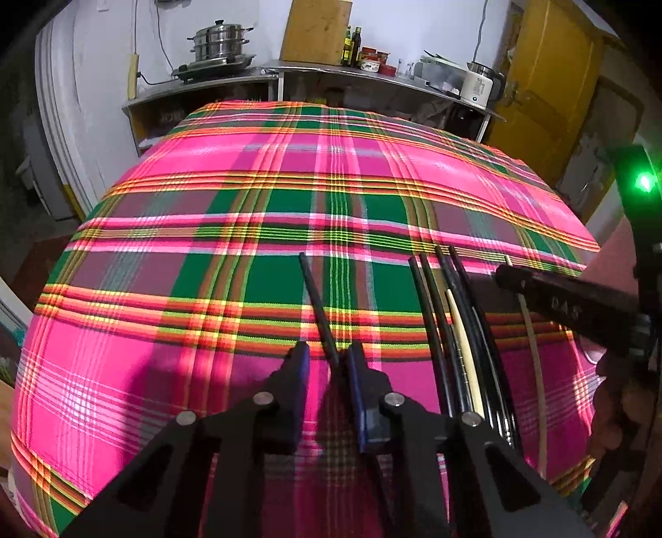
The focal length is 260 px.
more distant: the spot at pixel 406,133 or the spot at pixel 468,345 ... the spot at pixel 406,133
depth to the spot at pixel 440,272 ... 16.8 cm
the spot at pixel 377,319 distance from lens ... 14.2 cm
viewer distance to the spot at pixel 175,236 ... 16.1 cm
